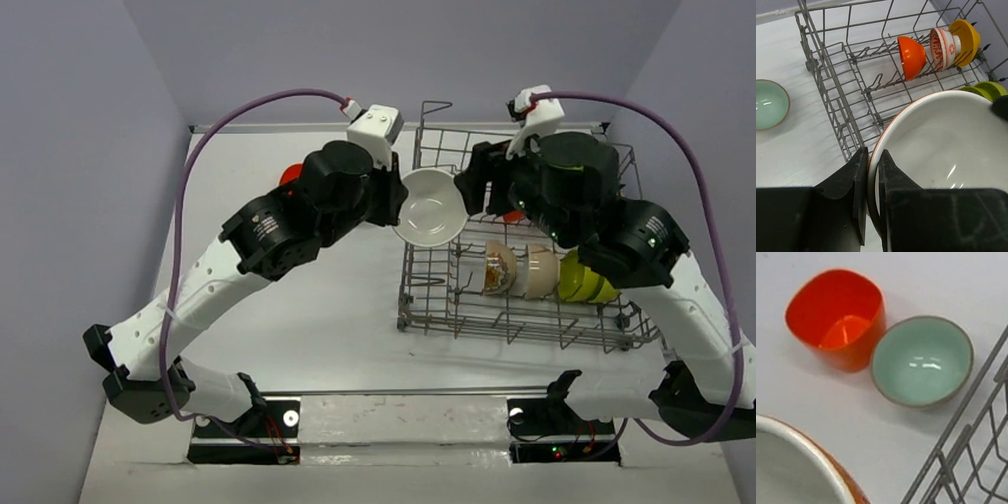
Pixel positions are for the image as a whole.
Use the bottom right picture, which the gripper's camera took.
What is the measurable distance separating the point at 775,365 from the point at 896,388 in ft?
0.604

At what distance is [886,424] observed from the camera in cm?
63.1

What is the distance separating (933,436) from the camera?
60.9 cm

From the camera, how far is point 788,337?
0.734m

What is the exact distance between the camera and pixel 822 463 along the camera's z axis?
0.163 metres

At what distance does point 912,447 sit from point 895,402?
0.064 metres

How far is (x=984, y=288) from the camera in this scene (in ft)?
2.289

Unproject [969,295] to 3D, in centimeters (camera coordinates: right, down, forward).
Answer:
(11.6, -10.7, 69.8)

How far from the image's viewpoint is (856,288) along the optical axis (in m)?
0.681

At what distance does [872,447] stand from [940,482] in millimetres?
242

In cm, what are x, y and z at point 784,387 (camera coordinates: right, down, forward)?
(-12.3, 1.5, 69.5)

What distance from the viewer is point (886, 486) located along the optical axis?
59.2cm

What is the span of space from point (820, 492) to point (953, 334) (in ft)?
1.426

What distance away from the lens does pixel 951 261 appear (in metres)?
0.733
